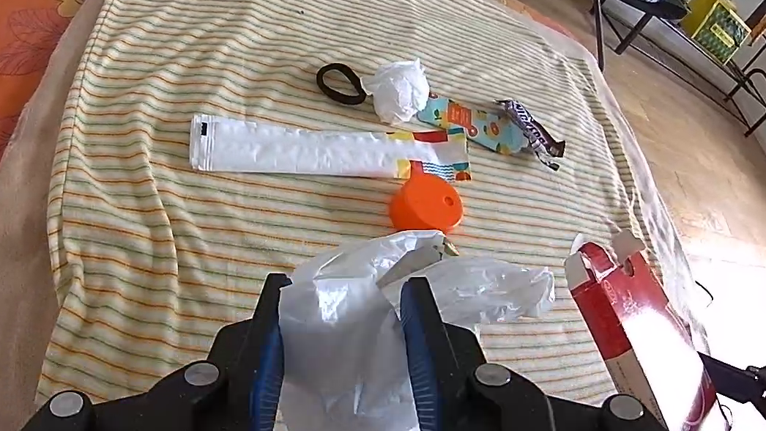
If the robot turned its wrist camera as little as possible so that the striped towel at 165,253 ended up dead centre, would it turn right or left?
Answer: left
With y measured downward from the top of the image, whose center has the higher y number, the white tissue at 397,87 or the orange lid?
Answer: the orange lid
